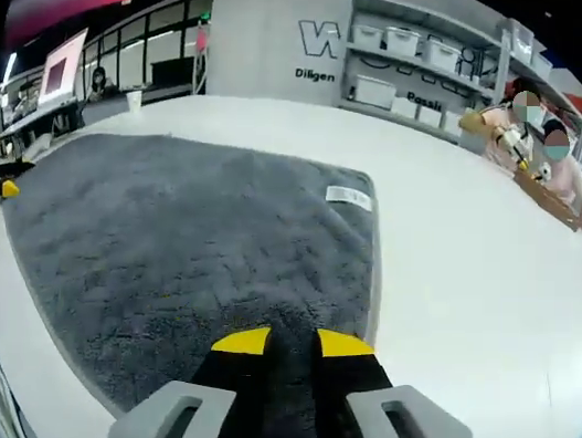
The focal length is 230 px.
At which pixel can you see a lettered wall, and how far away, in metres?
(284, 48), 2.204 metres

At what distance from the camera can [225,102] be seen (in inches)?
33.55

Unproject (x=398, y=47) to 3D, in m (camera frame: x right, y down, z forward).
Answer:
(0.915, -1.458, 1.428)

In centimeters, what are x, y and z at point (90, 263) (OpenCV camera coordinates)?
(-15.9, 3.5, 13.1)

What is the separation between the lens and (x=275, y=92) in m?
2.529

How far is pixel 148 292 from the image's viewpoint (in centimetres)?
12.6

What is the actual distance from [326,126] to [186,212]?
0.487 m

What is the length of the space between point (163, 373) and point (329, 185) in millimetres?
244

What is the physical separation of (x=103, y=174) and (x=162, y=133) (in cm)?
21.5

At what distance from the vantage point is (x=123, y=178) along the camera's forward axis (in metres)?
0.246

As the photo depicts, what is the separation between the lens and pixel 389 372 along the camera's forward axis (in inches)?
4.04

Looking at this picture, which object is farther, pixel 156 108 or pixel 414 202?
pixel 156 108

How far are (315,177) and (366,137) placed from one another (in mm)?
339

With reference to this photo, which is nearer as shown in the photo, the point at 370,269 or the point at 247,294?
the point at 247,294

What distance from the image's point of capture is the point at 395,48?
1.443 metres

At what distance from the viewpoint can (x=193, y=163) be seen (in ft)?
0.961

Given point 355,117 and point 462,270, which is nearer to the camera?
point 462,270

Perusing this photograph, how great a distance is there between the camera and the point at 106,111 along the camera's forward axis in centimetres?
171.4
